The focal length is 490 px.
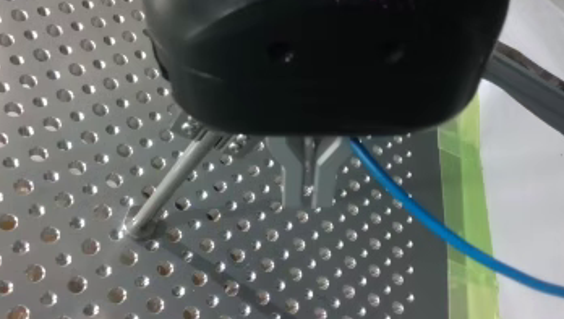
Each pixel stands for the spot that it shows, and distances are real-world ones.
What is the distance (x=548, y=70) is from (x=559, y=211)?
203 millimetres

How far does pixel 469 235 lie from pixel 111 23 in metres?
0.309

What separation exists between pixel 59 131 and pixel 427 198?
0.272m

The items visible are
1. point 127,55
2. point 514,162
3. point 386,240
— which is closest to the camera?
point 127,55

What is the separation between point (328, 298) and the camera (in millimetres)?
308

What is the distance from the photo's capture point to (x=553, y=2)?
717mm

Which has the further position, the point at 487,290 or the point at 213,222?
the point at 487,290

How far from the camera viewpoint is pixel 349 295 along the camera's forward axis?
31.9 cm

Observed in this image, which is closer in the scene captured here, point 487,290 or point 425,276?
point 425,276

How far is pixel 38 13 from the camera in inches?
11.57

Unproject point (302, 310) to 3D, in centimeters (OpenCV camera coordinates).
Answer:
(1.2, 9.1, 29.6)

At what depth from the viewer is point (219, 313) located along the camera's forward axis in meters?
0.269

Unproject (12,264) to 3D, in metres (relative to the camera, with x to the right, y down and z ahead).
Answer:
(-0.128, 0.050, 0.230)

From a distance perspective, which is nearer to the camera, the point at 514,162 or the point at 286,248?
the point at 286,248

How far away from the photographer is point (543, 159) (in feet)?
1.651

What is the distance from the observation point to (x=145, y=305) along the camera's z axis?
252 millimetres

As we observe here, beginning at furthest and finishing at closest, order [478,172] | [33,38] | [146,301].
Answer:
[478,172]
[33,38]
[146,301]

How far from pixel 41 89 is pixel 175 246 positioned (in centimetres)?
11.5

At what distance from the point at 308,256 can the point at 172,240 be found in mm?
90

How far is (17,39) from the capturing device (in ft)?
0.918

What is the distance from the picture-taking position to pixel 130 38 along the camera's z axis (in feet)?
1.054

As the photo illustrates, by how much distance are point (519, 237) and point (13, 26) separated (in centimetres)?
41.3

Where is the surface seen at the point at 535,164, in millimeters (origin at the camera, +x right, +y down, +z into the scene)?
(249, 5, 491)
